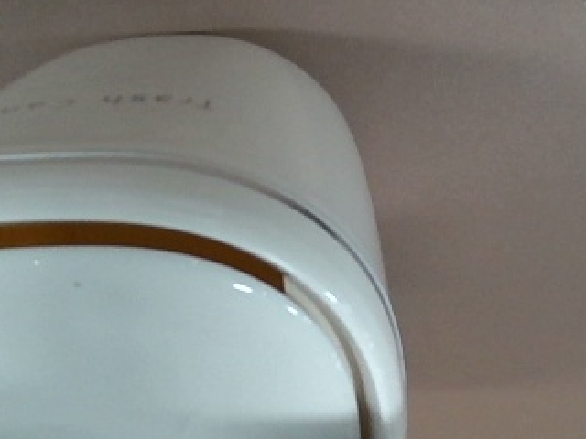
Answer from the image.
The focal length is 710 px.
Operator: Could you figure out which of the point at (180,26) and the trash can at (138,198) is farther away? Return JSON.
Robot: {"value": "point at (180,26)"}
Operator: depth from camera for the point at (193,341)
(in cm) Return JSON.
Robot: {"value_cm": 12.9}
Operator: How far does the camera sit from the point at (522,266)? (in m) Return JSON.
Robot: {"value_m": 0.280}
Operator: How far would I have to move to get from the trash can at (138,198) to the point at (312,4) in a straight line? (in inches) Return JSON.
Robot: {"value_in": 5.6}
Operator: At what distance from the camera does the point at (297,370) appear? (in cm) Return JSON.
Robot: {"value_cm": 13.1}
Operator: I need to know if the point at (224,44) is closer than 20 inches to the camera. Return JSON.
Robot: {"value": true}
